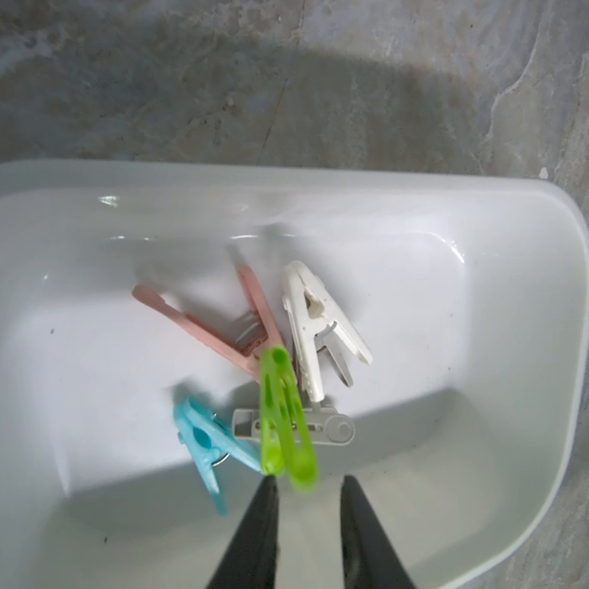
> Camera-to-white clothespin at (x=318, y=320) range?
0.149 m
> Camera-to-pink clothespin at (x=243, y=357) range?
0.149 m
> Camera-to-teal clothespin at (x=210, y=442) range?
0.155 m
> how much to nudge the hand left or right for the white clothespin at (x=318, y=320)
right: 0.003 m
